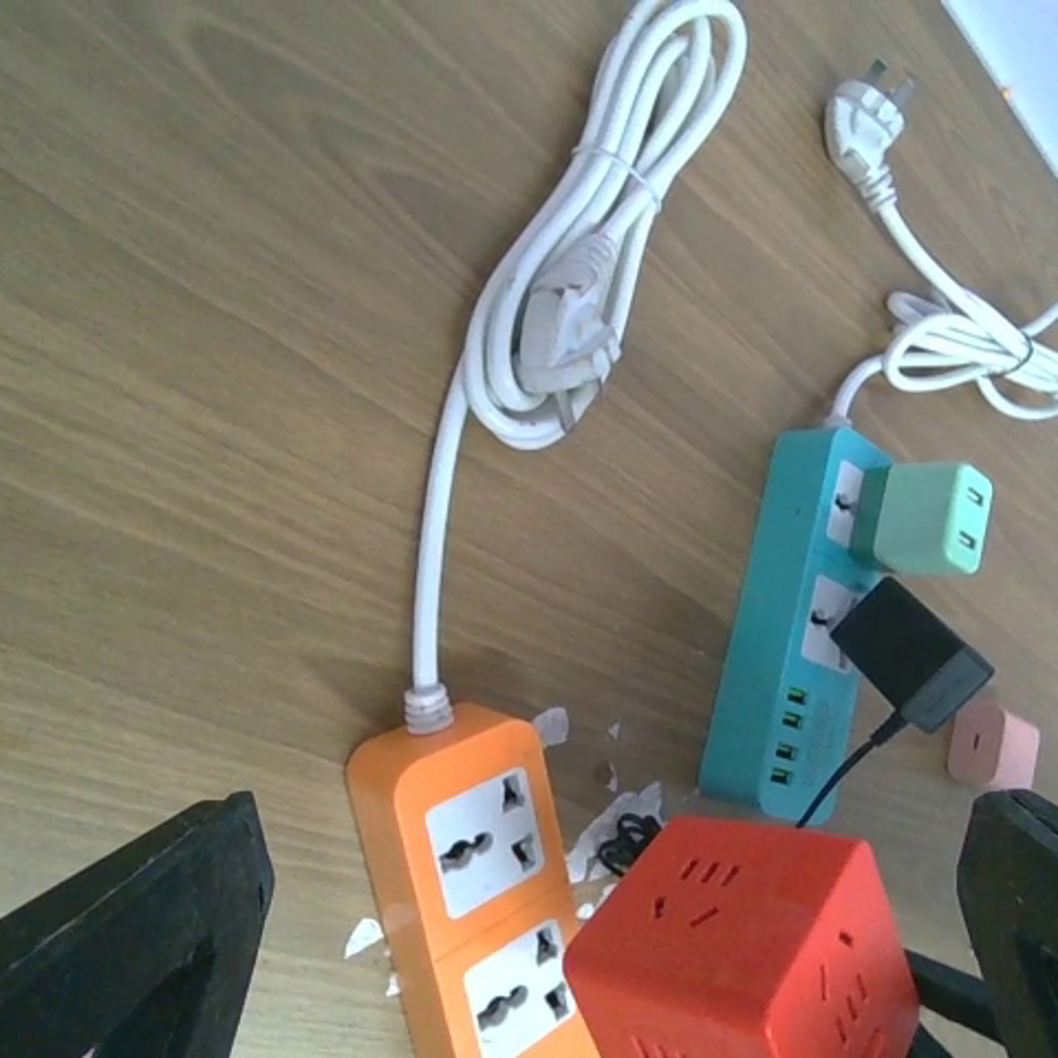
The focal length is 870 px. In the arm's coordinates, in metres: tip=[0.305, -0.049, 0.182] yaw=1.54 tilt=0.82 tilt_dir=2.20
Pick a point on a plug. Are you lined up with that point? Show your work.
Plug: pixel (862, 122)
Spot straight below the gripper: (193, 685)
Offset right in the image ~ 0.267 m
Offset up in the image ~ 0.221 m
Image right, in the arm's axes = (cos(yaw), sin(yaw)) = (cos(1.54), sin(1.54)) = (0.031, 1.000)
Image up, in the arm's axes = (-sin(yaw), cos(yaw)) = (-1.000, 0.031)
Move = offset right * image right + offset up * image up = 0.267 * (0.031, 1.000) + 0.221 * (-1.000, 0.031) = (-0.213, 0.274) m
Goal = tip + move = (0.305, -0.049) + (-0.213, 0.274) = (0.092, 0.225) m
Length of the move = sqrt((-0.213)**2 + 0.274**2) = 0.347 m
Lined up (within 0.02 m)? 0.347 >= 0.02, so no
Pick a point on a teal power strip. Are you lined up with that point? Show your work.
Teal power strip: pixel (783, 706)
Spot straight below the gripper: (193, 685)
Offset right in the image ~ 0.202 m
Offset up in the image ~ -0.026 m
Image right, in the arm's axes = (cos(yaw), sin(yaw)) = (cos(1.54), sin(1.54)) = (0.031, 1.000)
Image up, in the arm's axes = (-sin(yaw), cos(yaw)) = (-1.000, 0.031)
Move = offset right * image right + offset up * image up = 0.202 * (0.031, 1.000) + (-0.026) * (-1.000, 0.031) = (0.032, 0.201) m
Goal = tip + move = (0.305, -0.049) + (0.032, 0.201) = (0.337, 0.152) m
Length of the move = sqrt(0.032**2 + 0.201**2) = 0.204 m
Lined up (within 0.02 m)? 0.204 >= 0.02, so no
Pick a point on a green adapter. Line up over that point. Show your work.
Green adapter: pixel (922, 516)
Spot straight below the gripper: (193, 685)
Offset right in the image ~ 0.245 m
Offset up in the image ~ 0.046 m
Image right, in the arm's axes = (cos(yaw), sin(yaw)) = (cos(1.54), sin(1.54)) = (0.031, 1.000)
Image up, in the arm's axes = (-sin(yaw), cos(yaw)) = (-1.000, 0.031)
Move = offset right * image right + offset up * image up = 0.245 * (0.031, 1.000) + 0.046 * (-1.000, 0.031) = (-0.038, 0.246) m
Goal = tip + move = (0.305, -0.049) + (-0.038, 0.246) = (0.267, 0.197) m
Length of the move = sqrt((-0.038)**2 + 0.246**2) = 0.249 m
Lined up before the move (within 0.02 m)? 0.249 >= 0.02, so no
